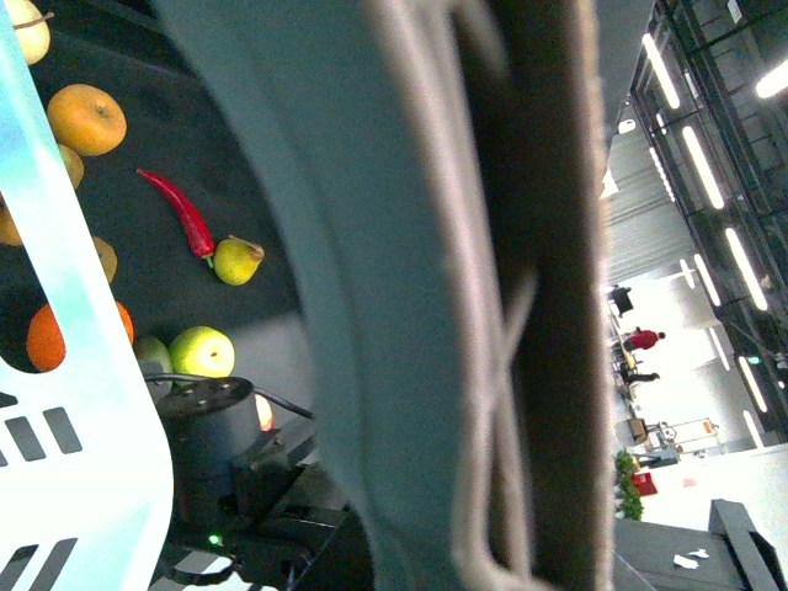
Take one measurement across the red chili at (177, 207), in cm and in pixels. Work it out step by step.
Actual span: about 13.9 cm
Edges: (153, 171), (209, 253)
Span in the image = sqrt((209 - 153)^2 + (253 - 171)^2) = 99 px
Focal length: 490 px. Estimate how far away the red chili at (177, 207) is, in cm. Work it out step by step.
Depth = focal length * actual span / span in the image = 490 * 13.9 / 99 = 68.8 cm
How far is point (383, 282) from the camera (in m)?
0.06
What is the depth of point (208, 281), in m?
0.73
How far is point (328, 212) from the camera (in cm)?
6.1
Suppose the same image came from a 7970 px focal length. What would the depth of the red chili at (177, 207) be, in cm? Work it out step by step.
Depth = focal length * actual span / span in the image = 7970 * 13.9 / 99 = 1119.0 cm
